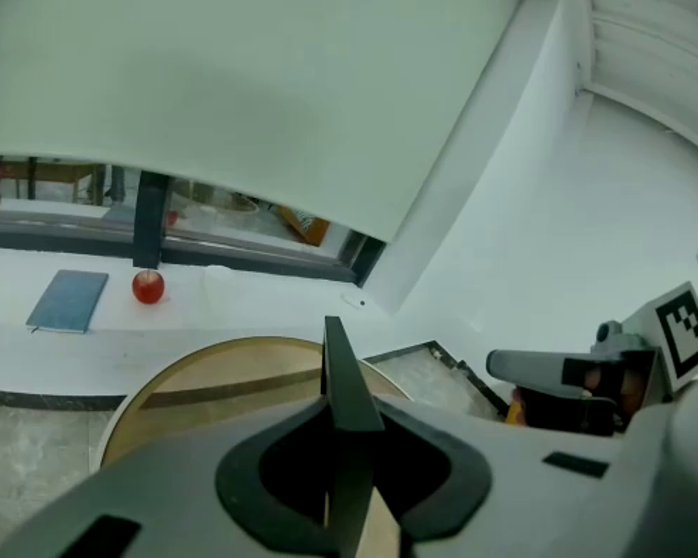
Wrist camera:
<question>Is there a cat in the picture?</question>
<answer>No, there isn't.</answer>
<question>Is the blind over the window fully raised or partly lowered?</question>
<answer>The blind is lowered most of the way, leaving a strip of glass uncovered at the bottom.</answer>
<question>The table at x=199, y=373 — depth, in cm? Tell me briefly.</question>
<answer>Somewhere near 31.9 cm.</answer>
<question>From the camera, how far is the red apple at x=149, y=287, in cm? Tell me briefly.</question>
<answer>About 38.5 cm.</answer>
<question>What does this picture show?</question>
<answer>A gripper is held in front of a white window ledge with a few small items on it, above a round tan surface and beside white walls.</answer>
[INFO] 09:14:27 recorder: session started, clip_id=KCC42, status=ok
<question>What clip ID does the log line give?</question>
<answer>The clip ID is KCC42.</answer>
